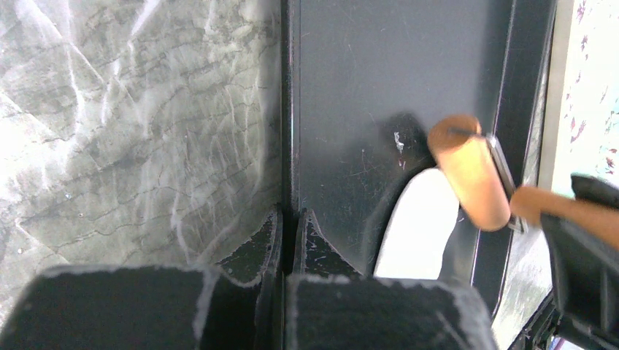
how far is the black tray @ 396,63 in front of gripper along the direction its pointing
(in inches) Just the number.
3.3
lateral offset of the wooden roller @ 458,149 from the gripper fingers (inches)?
right by 3.7
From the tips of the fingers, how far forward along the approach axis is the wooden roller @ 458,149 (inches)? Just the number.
1.9
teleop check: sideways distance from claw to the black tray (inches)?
right by 2.2
